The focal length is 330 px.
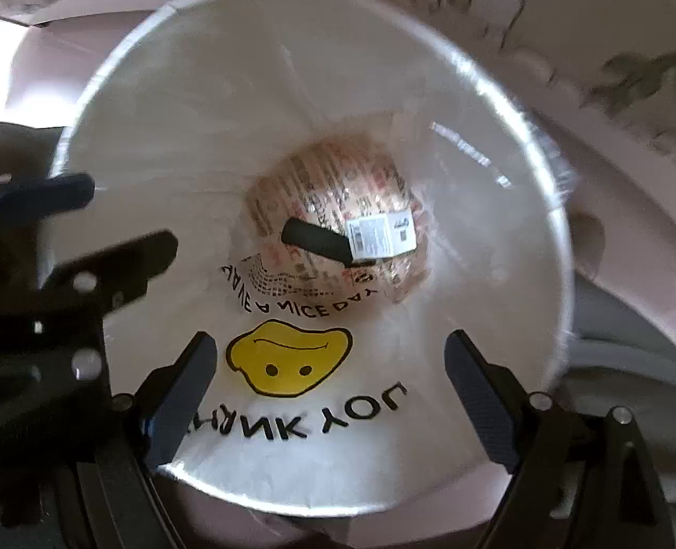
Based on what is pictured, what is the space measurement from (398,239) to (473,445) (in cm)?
24.6

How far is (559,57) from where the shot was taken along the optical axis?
7.9 centimetres

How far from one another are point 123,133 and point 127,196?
45 millimetres

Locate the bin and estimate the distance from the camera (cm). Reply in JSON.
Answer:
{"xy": [534, 202], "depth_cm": 9.4}

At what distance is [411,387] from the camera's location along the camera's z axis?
0.646ft

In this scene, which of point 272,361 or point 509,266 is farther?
point 272,361

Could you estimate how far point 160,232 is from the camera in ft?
0.337

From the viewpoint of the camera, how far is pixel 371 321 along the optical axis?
0.305m

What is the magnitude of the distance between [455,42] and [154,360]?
0.243m

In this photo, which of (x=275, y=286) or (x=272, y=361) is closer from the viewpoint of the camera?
(x=272, y=361)

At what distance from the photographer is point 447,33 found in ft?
0.337

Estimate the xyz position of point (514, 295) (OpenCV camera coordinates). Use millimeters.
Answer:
(78, 11, 129)

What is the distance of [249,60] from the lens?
0.446 ft

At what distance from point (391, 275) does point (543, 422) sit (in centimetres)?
31.1

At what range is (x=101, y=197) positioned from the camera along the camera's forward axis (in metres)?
0.146

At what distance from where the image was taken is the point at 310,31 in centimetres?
10.6

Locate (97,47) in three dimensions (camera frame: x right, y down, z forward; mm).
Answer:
(-443, -408, 359)

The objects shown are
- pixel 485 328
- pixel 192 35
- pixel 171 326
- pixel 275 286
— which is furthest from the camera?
pixel 275 286
